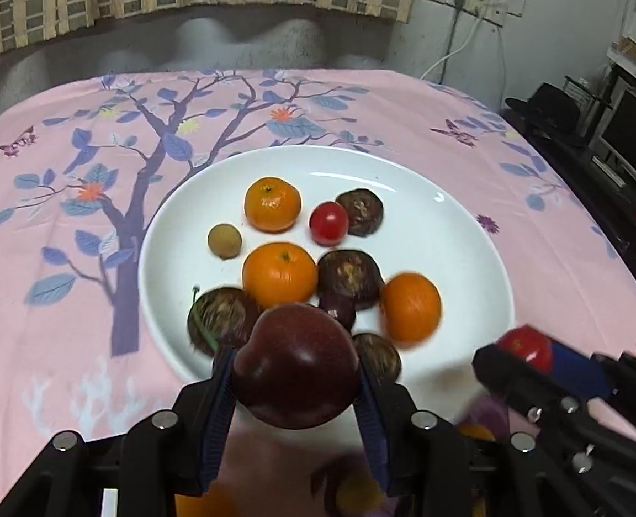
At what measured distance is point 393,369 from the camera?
6.91 inches

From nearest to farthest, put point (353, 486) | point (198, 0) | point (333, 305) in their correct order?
point (353, 486) < point (333, 305) < point (198, 0)

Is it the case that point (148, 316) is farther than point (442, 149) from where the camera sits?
No

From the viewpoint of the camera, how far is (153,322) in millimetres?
161

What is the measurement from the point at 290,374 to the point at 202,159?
0.943 feet

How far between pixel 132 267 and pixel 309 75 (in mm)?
438

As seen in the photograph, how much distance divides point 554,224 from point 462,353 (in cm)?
25.5

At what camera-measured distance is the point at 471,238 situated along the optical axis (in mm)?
261

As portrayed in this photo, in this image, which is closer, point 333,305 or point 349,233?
point 333,305

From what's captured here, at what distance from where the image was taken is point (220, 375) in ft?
0.320

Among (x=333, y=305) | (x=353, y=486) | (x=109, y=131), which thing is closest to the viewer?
(x=353, y=486)

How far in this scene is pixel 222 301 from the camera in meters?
0.175

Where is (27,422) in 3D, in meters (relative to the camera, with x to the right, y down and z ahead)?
(-0.173, 0.097, 0.130)

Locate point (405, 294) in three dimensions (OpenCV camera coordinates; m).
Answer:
(0.049, 0.020, 0.187)

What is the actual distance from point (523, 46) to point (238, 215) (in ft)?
4.195

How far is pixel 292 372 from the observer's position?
92mm

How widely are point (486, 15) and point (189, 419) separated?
1.282 m

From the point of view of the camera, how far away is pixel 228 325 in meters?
0.170

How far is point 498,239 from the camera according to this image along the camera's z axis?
0.308 meters

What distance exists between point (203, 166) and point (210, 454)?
293mm

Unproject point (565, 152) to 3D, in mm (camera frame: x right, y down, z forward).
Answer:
(820, -353, 861)

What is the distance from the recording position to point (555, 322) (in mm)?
247

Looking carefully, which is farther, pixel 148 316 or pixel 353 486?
pixel 148 316
